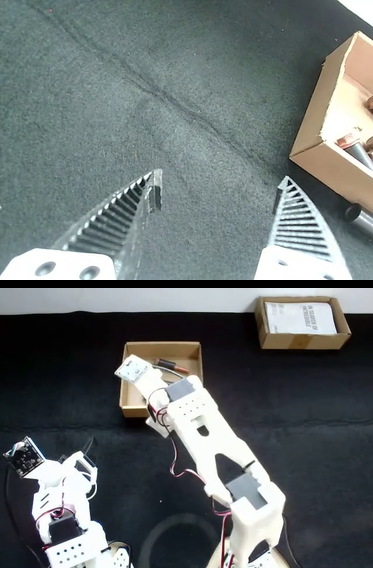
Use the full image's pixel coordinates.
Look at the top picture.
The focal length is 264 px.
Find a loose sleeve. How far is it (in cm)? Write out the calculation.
Position in the image: (358, 216)
Edge pixels: (356, 227), (368, 211)
Span in pixels = √((368 - 356)² + (227 - 211)²) = 20 px
Physical span ≈ 1.6 cm
Distance = focal length × physical span / span in pixels = 264 × 1.6 / 20 = 21.1 cm
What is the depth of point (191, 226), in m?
0.172
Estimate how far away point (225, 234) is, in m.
0.177
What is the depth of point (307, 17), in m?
0.314
